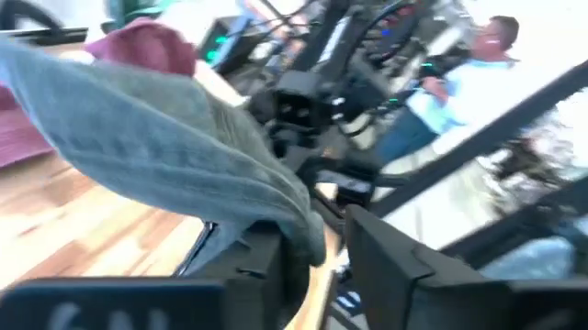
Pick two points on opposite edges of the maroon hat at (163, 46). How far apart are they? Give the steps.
Real size ≈ 15.4 cm
Opposite edges: (107, 35), (196, 53)
Apparent size = √((196 − 107)² + (53 − 35)²) = 91 px
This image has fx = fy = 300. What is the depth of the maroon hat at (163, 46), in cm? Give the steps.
Depth = focal length × real size / apparent size = 300 × 15.4 / 91 = 50.8 cm
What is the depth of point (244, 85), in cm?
243.0
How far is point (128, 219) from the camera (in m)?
0.465
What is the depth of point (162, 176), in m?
0.092
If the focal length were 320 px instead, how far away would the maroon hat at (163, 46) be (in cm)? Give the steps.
Depth = focal length × real size / apparent size = 320 × 15.4 / 91 = 54.2 cm
